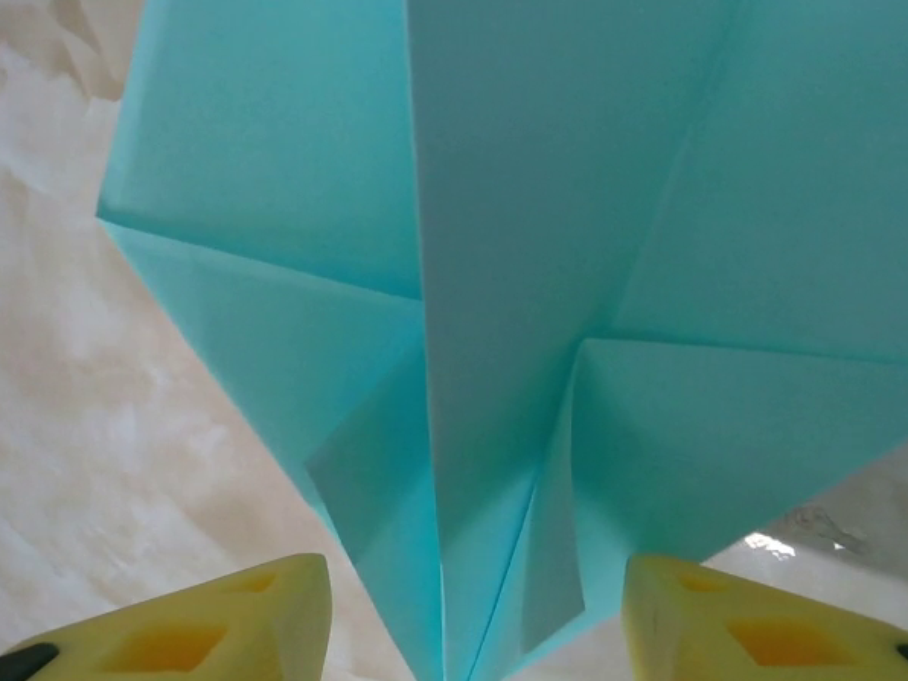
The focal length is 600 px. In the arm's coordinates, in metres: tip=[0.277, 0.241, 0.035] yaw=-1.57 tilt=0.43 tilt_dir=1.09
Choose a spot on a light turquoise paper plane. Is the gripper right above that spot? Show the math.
Light turquoise paper plane: pixel (567, 276)
Spot straight below the gripper: (499, 549)
Offset right in the picture ≈ 0.009 m
Offset up in the picture ≈ 0.047 m
Picture right, in the arm's axes = (cos(yaw), sin(yaw)) = (cos(-1.57), sin(-1.57)) = (0.001, -1.000)
Picture up, in the arm's axes = (-sin(yaw), cos(yaw)) = (1.000, 0.001)
Move = offset right × picture right + offset up × picture up = 0.009 × (0.001, -1.000) + 0.047 × (1.000, 0.001) = (0.047, -0.009) m
Goal = tip + move = (0.277, 0.241) + (0.047, -0.009) = (0.324, 0.232) m
Distance to move = √(0.047² + (-0.009)²) = 0.048 m
Lined up (within 0.02 m)? 0.048 ≥ 0.02, so no
